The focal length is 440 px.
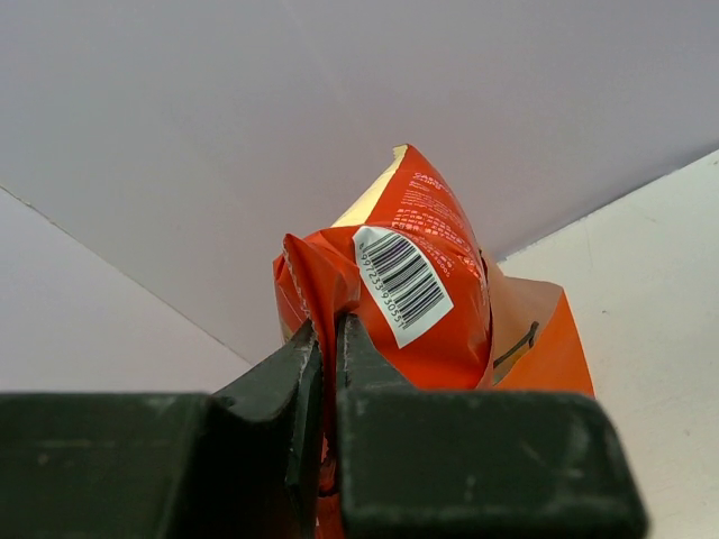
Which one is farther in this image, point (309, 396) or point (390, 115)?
point (390, 115)

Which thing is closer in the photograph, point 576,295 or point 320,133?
point 320,133

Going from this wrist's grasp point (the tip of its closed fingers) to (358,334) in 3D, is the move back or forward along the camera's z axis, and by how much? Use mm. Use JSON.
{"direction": "back", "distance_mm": 30}

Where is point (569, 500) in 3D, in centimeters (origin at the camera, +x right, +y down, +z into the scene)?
(1.5, 1.5, 2.9)

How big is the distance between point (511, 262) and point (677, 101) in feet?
1.059

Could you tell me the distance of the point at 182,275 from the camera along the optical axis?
2.154 ft

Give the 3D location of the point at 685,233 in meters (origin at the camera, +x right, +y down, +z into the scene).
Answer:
(0.482, -0.059, 0.627)

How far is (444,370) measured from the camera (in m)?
0.159

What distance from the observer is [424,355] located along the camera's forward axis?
0.513 feet

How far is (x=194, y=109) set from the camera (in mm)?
506

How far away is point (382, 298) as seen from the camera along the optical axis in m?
0.155

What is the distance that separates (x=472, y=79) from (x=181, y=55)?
0.344 meters

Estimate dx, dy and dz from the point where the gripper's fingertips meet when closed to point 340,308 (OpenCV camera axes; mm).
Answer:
(2, -6, -11)

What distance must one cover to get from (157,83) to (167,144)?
7.0 cm

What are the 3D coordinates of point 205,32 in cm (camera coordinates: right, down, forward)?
(-15.4, -25.5, 46.1)

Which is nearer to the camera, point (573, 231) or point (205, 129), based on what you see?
point (205, 129)

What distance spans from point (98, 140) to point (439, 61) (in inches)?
16.26

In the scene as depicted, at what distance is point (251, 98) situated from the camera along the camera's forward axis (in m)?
0.512

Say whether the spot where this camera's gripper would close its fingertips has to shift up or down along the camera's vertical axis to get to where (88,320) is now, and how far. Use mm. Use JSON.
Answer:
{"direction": "down", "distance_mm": 38}

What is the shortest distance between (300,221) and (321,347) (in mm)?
533

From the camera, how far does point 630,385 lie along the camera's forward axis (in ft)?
1.799

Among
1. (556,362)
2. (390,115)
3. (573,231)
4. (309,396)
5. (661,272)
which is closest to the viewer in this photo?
(309,396)

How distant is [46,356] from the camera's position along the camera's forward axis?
44.3cm

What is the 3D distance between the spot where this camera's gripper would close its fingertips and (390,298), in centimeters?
2.2

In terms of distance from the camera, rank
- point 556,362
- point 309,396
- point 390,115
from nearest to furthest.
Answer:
1. point 309,396
2. point 556,362
3. point 390,115

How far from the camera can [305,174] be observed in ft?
1.939

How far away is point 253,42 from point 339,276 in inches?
17.11
